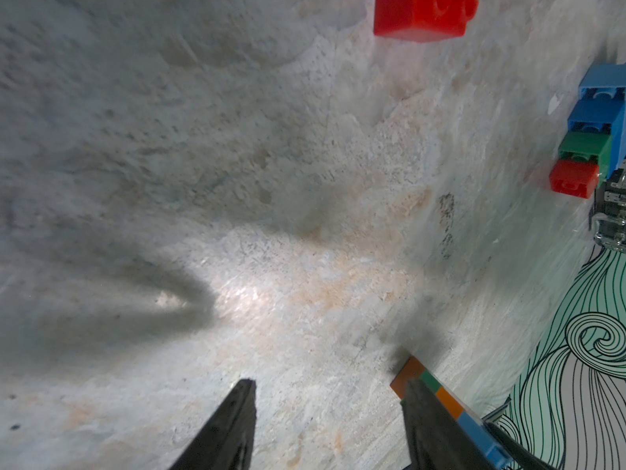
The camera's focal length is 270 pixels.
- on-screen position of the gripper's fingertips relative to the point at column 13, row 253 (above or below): below
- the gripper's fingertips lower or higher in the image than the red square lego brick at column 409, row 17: lower
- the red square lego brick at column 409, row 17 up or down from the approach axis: up
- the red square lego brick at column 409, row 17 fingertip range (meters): 0.123
